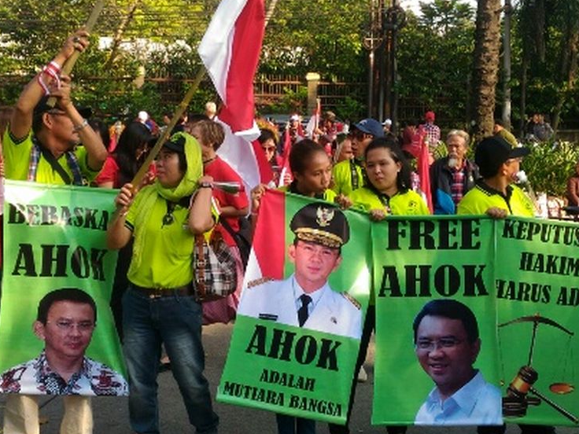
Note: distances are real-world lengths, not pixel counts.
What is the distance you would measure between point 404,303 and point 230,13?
1.90 metres

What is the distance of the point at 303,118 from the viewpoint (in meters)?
26.1

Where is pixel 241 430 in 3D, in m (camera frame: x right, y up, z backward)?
(-0.28, -1.27, -5.80)

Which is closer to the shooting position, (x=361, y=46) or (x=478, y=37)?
(x=478, y=37)

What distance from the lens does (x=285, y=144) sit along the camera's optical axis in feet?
45.9

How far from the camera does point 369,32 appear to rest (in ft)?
95.9

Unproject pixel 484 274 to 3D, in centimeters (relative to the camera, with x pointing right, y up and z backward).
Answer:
(105, -31, -524)

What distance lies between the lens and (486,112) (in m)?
14.3

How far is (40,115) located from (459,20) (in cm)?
2579

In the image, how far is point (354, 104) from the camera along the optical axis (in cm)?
2853

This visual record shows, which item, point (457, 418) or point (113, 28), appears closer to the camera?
point (457, 418)

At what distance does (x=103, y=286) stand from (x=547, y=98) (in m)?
26.0

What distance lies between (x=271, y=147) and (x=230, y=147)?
14.5 feet

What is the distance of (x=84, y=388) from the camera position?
16.6ft

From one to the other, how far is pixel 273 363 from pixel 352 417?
3.68 feet

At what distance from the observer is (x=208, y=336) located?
8161 millimetres

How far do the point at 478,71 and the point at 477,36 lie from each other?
54 cm

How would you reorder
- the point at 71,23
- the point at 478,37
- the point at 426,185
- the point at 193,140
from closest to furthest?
the point at 193,140
the point at 426,185
the point at 478,37
the point at 71,23

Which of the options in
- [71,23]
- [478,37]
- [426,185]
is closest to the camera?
[426,185]

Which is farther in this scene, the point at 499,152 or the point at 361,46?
the point at 361,46

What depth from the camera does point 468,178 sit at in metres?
9.06

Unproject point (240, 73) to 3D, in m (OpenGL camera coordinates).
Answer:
(-0.28, 0.82, -5.48)

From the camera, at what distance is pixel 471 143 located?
55.8 ft
